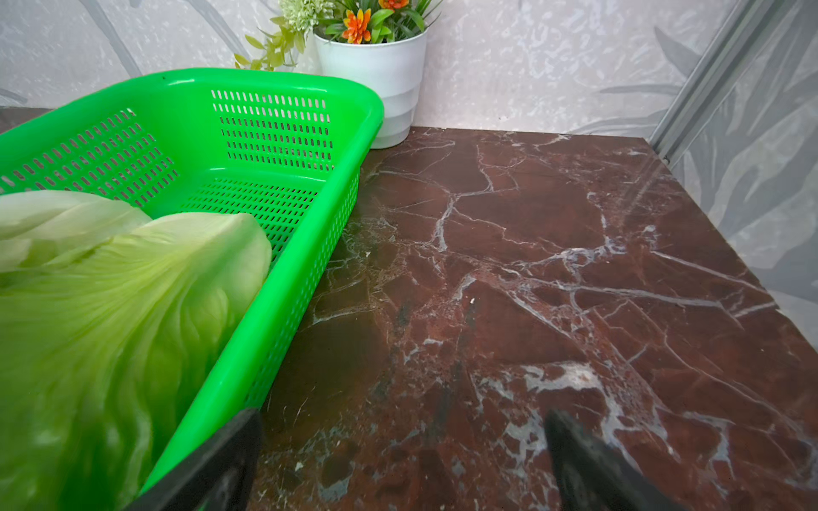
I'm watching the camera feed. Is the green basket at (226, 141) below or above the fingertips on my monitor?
above
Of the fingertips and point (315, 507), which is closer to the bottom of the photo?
point (315, 507)
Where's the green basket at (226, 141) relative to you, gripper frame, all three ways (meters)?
0.203 metres to the left, 0.052 metres up and 0.288 metres forward
